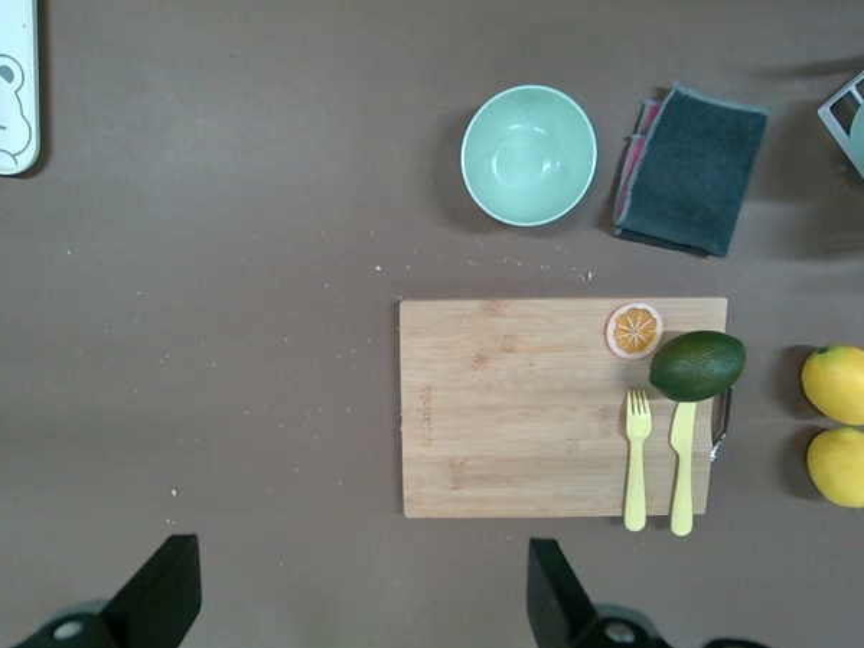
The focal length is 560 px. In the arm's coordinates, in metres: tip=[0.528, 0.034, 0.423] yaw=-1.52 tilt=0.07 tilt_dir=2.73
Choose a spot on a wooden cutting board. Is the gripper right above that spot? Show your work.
Wooden cutting board: pixel (515, 386)
Where the gripper would land: (404, 334)
Offset right in the image ≈ 0.113 m
Offset up in the image ≈ -0.055 m
Image right, in the arm's axes = (cos(yaw), sin(yaw)) = (cos(-1.52), sin(-1.52)) = (0.051, -0.999)
Image up, in the arm's axes = (-sin(yaw), cos(yaw)) = (0.999, 0.051)
Move = offset right × image right + offset up × image up = 0.113 × (0.051, -0.999) + (-0.055) × (0.999, 0.051) = (-0.049, -0.116) m
New position = tip + move = (0.528, 0.034) + (-0.049, -0.116) = (0.479, -0.082) m
Length of the move = √((-0.049)² + (-0.116)²) = 0.126 m
Lined up (within 0.02 m)? 0.126 ≥ 0.02, so no
